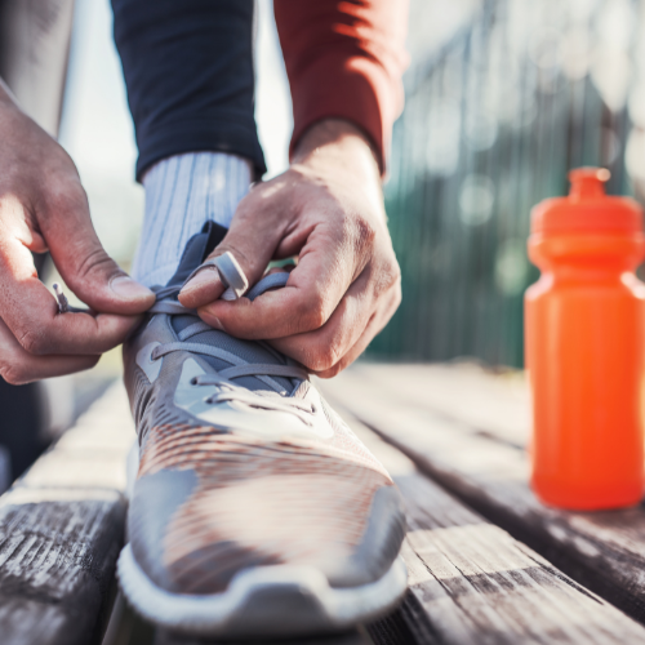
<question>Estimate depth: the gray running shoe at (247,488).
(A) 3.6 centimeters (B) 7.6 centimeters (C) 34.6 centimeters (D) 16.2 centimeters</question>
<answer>C</answer>
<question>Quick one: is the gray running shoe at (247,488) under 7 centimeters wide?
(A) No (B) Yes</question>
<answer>A</answer>
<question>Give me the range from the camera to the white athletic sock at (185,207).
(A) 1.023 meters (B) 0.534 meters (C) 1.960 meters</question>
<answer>B</answer>
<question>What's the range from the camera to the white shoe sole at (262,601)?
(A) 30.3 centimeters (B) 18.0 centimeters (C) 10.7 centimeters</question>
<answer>A</answer>
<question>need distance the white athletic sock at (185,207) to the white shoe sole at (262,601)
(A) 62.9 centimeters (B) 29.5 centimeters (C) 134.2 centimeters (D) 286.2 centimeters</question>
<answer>B</answer>
